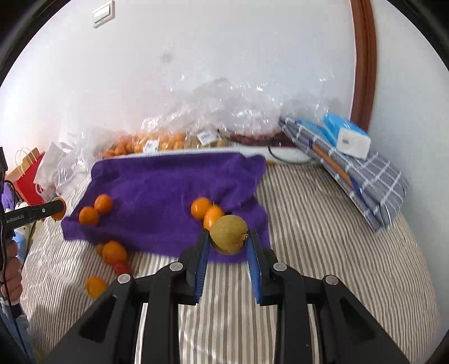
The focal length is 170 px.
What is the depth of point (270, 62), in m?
0.370
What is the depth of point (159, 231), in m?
0.248
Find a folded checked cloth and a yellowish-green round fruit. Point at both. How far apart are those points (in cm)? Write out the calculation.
Folded checked cloth: at (365, 179), depth ≈ 21.5 cm
Yellowish-green round fruit: at (229, 232), depth ≈ 11.2 cm
Gap in the image plane ≈ 22.6 cm
Depth gap = 21.5 − 11.2 = 10.3 cm
Total distance = √(gap in the image plane² + depth gap²) = √(22.6² + 10.3²) = 24.8 cm
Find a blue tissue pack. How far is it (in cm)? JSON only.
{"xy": [346, 134], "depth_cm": 29.1}
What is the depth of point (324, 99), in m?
0.401
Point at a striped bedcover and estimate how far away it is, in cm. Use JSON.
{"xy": [323, 224], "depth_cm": 23.9}
